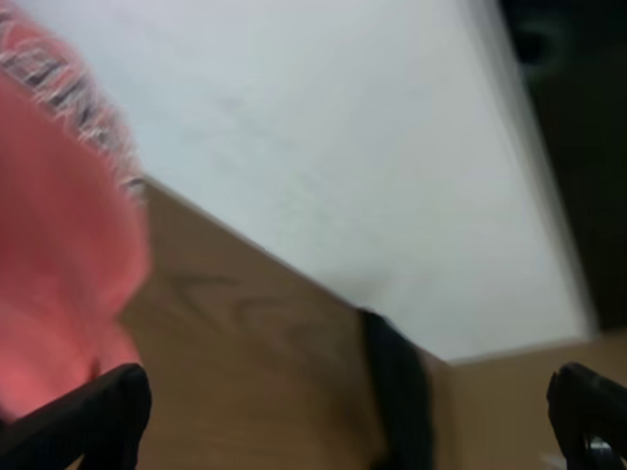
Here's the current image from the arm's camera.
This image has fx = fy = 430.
how far r the fingers from the red cloth at (39, 221) Answer: ~187 mm
